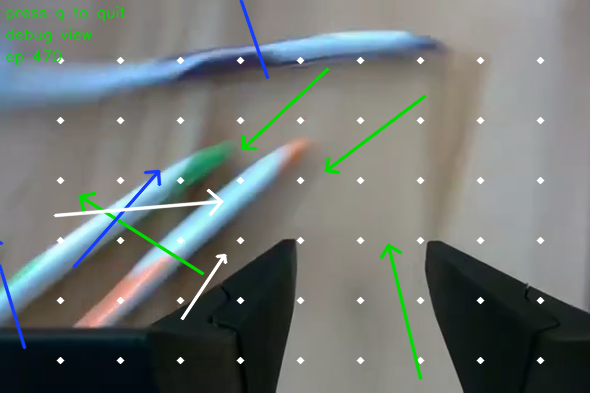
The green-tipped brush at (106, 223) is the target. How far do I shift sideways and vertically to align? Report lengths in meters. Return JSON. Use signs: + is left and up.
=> {"left_m": 0.083, "up_m": 0.009}
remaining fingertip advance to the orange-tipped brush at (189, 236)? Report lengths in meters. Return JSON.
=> {"answer_m": 0.021}
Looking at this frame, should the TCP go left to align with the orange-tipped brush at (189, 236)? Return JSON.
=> {"answer": true}
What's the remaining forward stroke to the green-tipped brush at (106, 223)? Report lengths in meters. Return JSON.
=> {"answer_m": 0.009}
